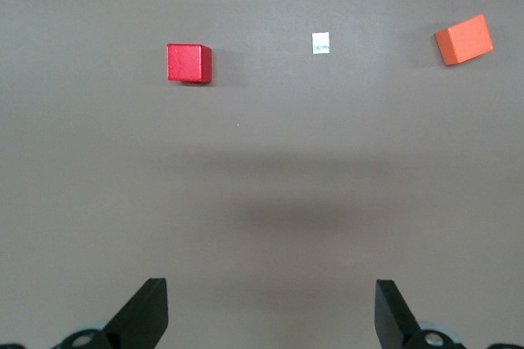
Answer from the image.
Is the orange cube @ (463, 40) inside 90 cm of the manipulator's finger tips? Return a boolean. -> True
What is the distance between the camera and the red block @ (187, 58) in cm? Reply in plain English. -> The camera is 48.4 cm from the red block @ (187, 58).
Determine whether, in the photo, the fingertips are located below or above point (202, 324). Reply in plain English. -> The fingertips appear above point (202, 324) in the photo.
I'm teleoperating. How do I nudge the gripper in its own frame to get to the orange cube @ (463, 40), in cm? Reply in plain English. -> Measured from the fingertips in the tool frame, the orange cube @ (463, 40) lies 23.2 cm right, 18.5 cm up and 31.8 cm forward.
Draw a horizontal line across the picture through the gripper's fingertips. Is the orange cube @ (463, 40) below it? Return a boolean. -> False.
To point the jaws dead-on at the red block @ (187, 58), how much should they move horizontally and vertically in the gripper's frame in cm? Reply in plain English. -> Shift 13.7 cm left and 16.3 cm up.
